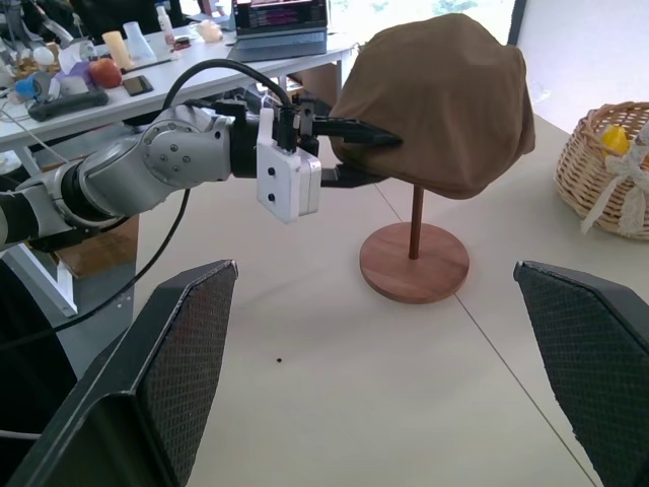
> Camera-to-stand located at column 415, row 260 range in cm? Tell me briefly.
About 50.6cm.
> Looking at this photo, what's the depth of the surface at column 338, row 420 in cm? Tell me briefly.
Around 37.1cm.
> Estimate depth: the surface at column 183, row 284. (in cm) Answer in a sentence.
It's 7.7cm away.
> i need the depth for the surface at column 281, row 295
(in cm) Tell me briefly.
Maybe 49.1cm.
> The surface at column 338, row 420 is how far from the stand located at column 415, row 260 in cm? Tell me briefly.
22.1cm or so.
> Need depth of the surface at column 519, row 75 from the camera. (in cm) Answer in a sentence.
That's 36.9cm.
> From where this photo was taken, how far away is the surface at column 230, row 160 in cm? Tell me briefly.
Roughly 31.8cm.
